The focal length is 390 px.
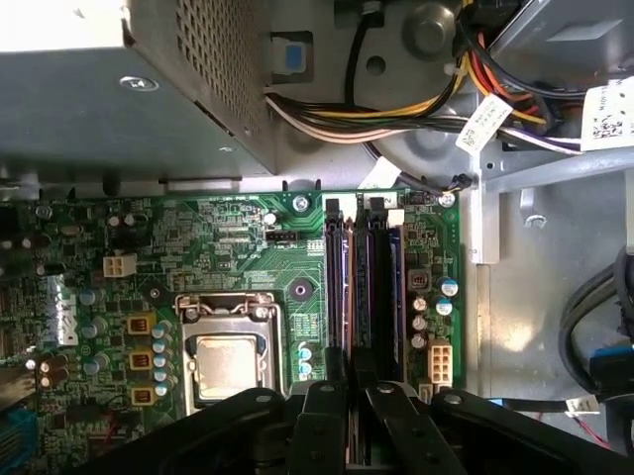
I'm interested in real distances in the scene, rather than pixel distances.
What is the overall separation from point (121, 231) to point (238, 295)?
2.68 inches

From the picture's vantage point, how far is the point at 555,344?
0.213m

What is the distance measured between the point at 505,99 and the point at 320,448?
154 millimetres

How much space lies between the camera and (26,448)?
20.0 centimetres

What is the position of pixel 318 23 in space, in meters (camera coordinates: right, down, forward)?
(0.000, -0.113, 0.201)

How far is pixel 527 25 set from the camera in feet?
0.418

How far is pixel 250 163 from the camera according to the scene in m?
0.159

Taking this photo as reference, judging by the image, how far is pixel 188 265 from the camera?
199 mm

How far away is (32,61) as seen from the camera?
5.7 cm

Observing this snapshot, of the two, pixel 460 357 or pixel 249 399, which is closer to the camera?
pixel 249 399

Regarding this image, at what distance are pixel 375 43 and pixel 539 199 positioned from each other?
120 mm

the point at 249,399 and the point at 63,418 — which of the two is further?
the point at 63,418

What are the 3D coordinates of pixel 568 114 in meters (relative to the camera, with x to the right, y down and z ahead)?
(0.117, -0.060, 0.181)

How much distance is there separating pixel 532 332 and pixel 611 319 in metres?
0.043

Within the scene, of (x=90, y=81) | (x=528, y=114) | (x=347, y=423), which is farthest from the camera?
(x=528, y=114)

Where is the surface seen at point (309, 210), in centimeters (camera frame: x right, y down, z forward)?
(-0.4, -1.6, 19.6)

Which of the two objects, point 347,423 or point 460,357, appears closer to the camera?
point 347,423

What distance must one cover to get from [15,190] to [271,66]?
0.146 m

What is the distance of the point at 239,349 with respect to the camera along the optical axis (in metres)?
0.195

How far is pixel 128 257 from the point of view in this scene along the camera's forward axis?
0.192 m

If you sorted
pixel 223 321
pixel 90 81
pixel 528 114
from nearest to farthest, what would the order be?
pixel 90 81, pixel 528 114, pixel 223 321

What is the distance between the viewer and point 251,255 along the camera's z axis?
19.8cm

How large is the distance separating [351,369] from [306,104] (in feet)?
0.390
